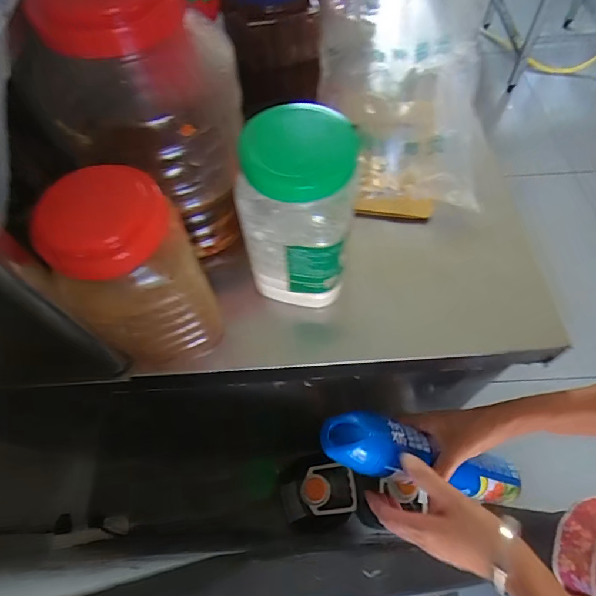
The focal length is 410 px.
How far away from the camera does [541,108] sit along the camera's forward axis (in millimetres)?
1773

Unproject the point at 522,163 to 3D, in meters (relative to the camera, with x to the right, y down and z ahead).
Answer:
(0.970, -0.579, 1.778)

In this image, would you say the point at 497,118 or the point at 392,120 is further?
the point at 497,118

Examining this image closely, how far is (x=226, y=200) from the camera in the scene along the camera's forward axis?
1.443 ft

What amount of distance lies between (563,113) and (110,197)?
207.6cm

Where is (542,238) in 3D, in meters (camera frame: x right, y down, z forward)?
(1.129, -0.276, 1.906)

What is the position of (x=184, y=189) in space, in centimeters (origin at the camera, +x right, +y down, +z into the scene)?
(-10.9, -10.4, 39.7)

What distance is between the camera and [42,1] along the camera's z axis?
282 millimetres

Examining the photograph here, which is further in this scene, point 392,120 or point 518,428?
point 392,120

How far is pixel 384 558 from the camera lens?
1.342 feet

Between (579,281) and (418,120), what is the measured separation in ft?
5.99

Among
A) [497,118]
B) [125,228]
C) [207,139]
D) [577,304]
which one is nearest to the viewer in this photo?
[125,228]

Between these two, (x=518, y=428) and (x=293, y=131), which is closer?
(x=293, y=131)

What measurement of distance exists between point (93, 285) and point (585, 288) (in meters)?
2.25

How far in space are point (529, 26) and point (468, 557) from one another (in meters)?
1.83

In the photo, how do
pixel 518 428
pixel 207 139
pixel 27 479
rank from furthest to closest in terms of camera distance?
pixel 27 479 → pixel 518 428 → pixel 207 139

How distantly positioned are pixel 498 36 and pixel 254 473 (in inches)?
70.29

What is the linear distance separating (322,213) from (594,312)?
2.15 meters

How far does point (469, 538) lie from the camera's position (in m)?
0.35

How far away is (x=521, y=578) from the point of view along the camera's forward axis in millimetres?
323

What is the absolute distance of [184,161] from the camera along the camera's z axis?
372 mm

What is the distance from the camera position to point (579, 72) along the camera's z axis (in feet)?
5.53

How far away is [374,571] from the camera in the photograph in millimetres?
399
